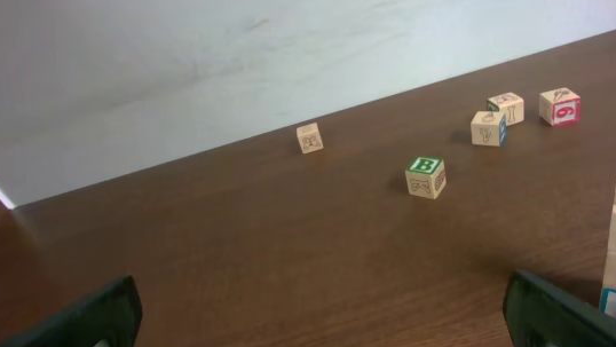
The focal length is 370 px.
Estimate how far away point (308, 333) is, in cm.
28.6
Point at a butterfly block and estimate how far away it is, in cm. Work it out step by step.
Pixel: (424, 172)
Opposite edges: (405, 178), (445, 178)
Apparent span = 445 - 405 = 40 px
True span: about 4.1 cm
Distance = focal length * true span / apparent span = 370 * 4.1 / 40 = 37.9 cm
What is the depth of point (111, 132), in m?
0.61
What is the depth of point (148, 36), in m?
0.54
